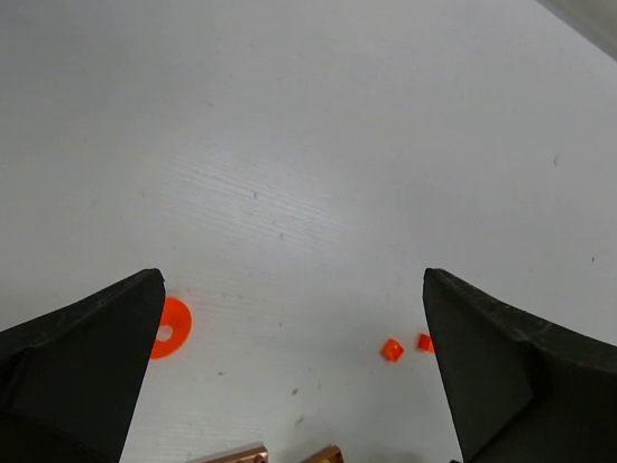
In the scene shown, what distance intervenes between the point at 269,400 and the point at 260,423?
1.9 cm

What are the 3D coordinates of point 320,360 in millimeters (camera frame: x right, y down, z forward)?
(11, 115, 393)

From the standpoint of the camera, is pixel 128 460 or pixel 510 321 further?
pixel 128 460

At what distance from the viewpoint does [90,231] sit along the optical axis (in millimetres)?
309

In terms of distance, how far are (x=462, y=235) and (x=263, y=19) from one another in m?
0.29

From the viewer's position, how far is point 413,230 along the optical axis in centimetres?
44.2

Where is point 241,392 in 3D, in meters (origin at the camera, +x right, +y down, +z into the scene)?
(-0.055, 0.133, 0.359)

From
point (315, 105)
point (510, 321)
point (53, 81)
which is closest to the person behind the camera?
point (510, 321)

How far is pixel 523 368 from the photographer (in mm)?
81

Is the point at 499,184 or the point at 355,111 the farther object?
the point at 499,184

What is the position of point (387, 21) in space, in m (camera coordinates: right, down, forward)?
(0.078, -0.206, 0.430)

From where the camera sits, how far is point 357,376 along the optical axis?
411 mm

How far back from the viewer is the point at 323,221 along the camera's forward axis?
15.56 inches

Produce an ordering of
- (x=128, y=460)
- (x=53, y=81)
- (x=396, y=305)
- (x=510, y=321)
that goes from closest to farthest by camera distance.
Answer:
(x=510, y=321)
(x=53, y=81)
(x=128, y=460)
(x=396, y=305)

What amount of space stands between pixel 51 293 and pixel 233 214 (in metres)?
0.14

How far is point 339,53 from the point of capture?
0.40 metres

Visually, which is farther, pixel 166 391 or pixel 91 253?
pixel 166 391

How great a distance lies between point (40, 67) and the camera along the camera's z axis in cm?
29.5

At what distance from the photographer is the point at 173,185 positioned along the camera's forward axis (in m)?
0.34

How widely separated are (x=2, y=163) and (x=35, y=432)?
0.27 metres

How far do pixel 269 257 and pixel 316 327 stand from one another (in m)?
0.08

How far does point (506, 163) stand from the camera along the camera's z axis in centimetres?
50.6

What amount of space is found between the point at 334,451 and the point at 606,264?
465 mm
